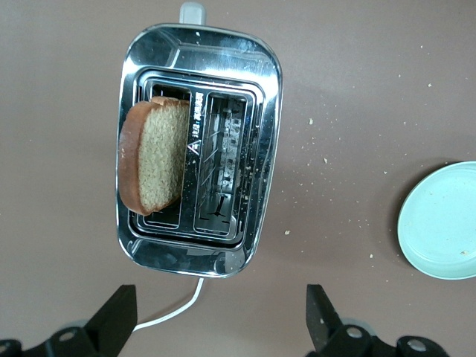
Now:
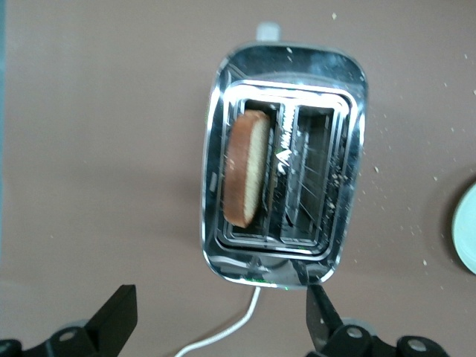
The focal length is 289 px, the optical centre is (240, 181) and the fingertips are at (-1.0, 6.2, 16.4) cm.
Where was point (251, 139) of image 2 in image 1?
[146, 127]
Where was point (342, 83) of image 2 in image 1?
[252, 71]
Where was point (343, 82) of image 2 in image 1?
[254, 69]
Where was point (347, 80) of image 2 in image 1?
[258, 68]
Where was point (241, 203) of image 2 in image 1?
[135, 192]
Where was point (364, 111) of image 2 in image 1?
[279, 101]
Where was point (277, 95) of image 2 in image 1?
[185, 81]
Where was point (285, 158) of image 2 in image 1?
[195, 146]
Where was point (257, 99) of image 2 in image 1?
[165, 84]
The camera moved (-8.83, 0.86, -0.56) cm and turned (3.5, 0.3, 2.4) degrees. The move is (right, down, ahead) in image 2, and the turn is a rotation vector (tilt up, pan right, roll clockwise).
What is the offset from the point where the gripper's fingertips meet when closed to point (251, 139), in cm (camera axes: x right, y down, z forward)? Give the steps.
Same point in image 1: (146, 127)
Lens distortion: small
Corrected for the turn = (146, 127) rotated by (-3.5, -0.3, -2.4) degrees = (143, 149)
Disparity in x = 143 - 251 = -108 px
Pixels from centre = 143 - 240 = -97 px
Depth = (focal length * move right - pixels from centre * move ahead) / disparity = (289 * (-8.83) - (-97) * (-0.56)) / (-108) = (-2551.87 - 54.32) / (-108) = -2606.19 / (-108) = 24.1 cm
Right of the camera = (x - centre x) * depth / focal length = (251 - 240) * 24.1 / 289 = 0.9 cm
Down from the camera = (y - centre y) * depth / focal length = (139 - 181) * 24.1 / 289 = -3.5 cm
Offset = (right, down, depth) - fingertips = (0.9, -3.5, 24.1) - (-1.0, 6.2, 16.4) = (1.9, -9.7, 7.7) cm
Between the fingers? no
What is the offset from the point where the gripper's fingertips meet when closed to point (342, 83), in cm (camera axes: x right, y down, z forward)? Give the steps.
Same point in image 1: (252, 71)
Lens distortion: small
Corrected for the turn = (252, 71) rotated by (-3.5, -0.3, -2.4) degrees = (246, 90)
Disparity in x = 246 - 342 = -96 px
Pixels from centre = 246 - 240 = 6 px
Depth = (focal length * move right - pixels from centre * move ahead) / disparity = (289 * (-8.83) - 6 * (-0.56)) / (-96) = (-2551.87 - (-3.36)) / (-96) = -2548.51 / (-96) = 26.5 cm
Right of the camera = (x - centre x) * depth / focal length = (342 - 240) * 26.5 / 289 = 9.4 cm
Down from the camera = (y - centre y) * depth / focal length = (83 - 181) * 26.5 / 289 = -9.0 cm
Offset = (right, down, depth) - fingertips = (9.4, -9.0, 26.5) - (-1.0, 6.2, 16.4) = (10.4, -15.2, 10.1) cm
Between the fingers? no
